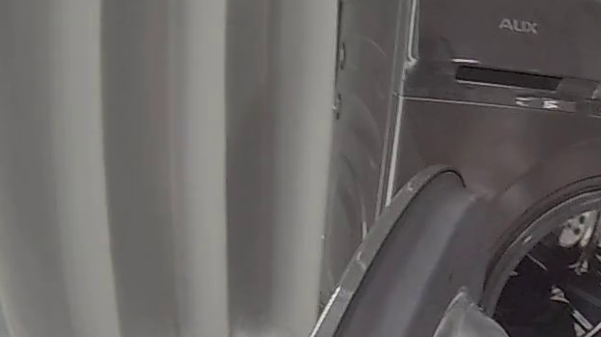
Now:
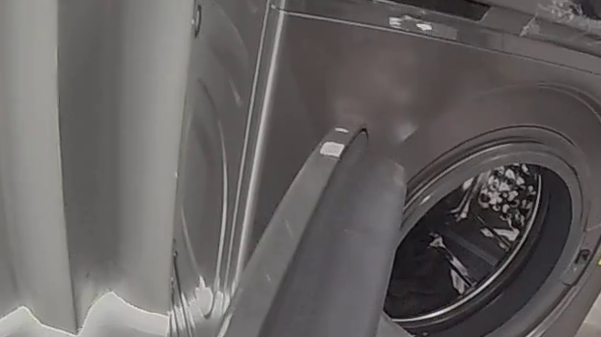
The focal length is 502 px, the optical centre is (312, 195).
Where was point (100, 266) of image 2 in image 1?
[254, 318]
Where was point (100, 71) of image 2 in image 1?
[259, 150]
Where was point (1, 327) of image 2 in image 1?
out of view
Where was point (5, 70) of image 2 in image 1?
[182, 149]
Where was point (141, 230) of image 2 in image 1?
[291, 286]
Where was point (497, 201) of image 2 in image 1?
out of view
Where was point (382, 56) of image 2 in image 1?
[479, 124]
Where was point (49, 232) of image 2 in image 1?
[214, 285]
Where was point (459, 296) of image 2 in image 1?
out of view
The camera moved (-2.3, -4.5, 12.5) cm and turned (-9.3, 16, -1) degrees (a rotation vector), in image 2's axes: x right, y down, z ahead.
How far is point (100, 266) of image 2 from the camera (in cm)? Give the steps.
Same point in image 1: (254, 318)
Lens distortion: too large to triangulate
Depth by eye: about 92.7 cm
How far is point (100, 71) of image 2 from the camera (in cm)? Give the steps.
Same point in image 1: (259, 150)
Lens distortion: too large to triangulate
Depth by eye: about 73.8 cm
